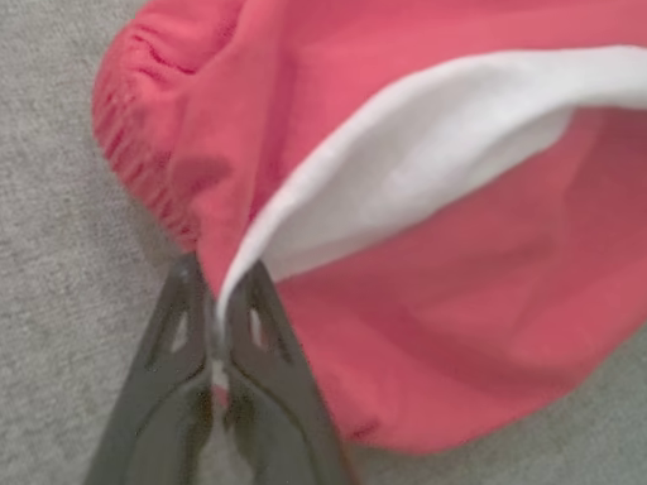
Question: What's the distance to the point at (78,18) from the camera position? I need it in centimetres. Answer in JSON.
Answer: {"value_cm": 13.8}

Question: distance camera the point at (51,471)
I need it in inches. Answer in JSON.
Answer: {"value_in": 3.9}

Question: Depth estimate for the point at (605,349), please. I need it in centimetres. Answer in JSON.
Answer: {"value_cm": 13.6}

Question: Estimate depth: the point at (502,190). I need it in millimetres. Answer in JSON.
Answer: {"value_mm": 112}

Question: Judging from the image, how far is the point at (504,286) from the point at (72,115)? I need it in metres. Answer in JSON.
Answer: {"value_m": 0.094}

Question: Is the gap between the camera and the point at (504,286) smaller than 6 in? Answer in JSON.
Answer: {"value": true}

